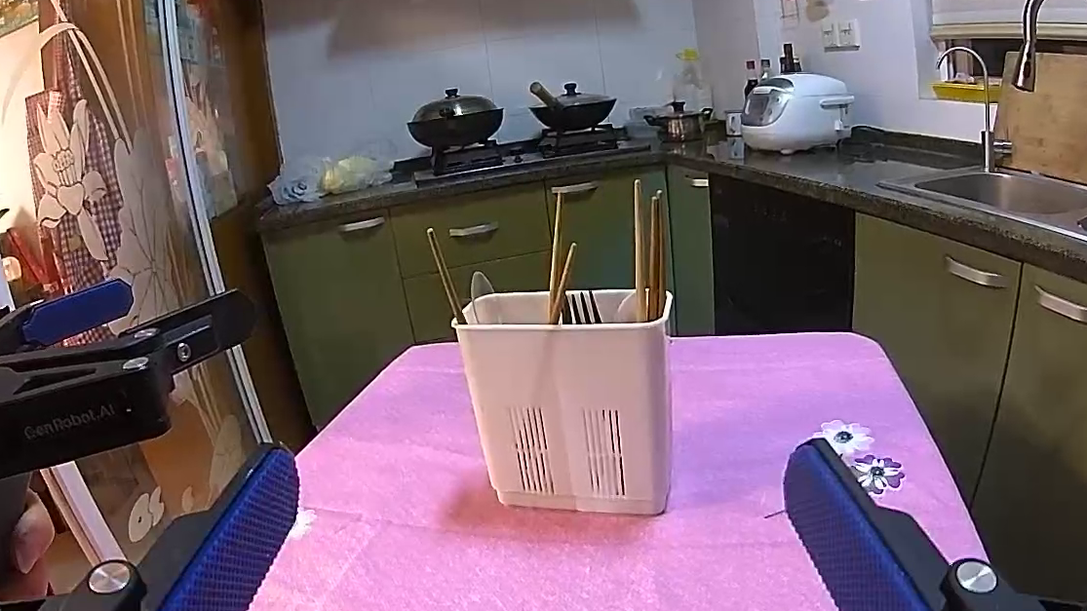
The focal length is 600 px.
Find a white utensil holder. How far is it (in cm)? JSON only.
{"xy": [568, 400], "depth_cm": 39.6}
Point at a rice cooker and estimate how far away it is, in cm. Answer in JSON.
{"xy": [791, 110], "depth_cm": 143.3}
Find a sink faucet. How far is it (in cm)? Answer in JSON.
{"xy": [990, 145], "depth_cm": 103.7}
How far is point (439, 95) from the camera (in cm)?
216.5
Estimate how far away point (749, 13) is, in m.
1.918
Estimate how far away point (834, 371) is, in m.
0.566
